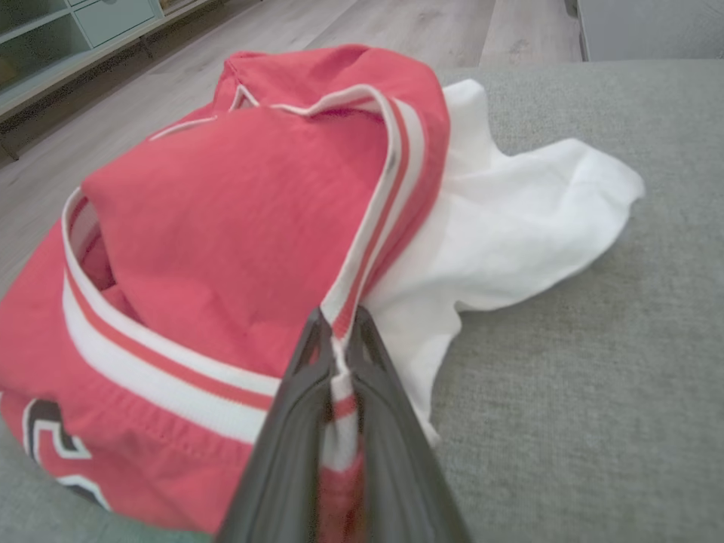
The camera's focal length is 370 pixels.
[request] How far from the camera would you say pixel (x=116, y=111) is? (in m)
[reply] 1.394 m
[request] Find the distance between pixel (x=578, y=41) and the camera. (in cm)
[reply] 120.6 cm
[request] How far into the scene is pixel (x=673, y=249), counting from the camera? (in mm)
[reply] 118 mm
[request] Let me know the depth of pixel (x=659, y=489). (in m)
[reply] 0.077 m
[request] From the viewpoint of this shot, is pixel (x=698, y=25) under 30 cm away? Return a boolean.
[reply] false
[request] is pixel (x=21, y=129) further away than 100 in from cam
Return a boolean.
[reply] false
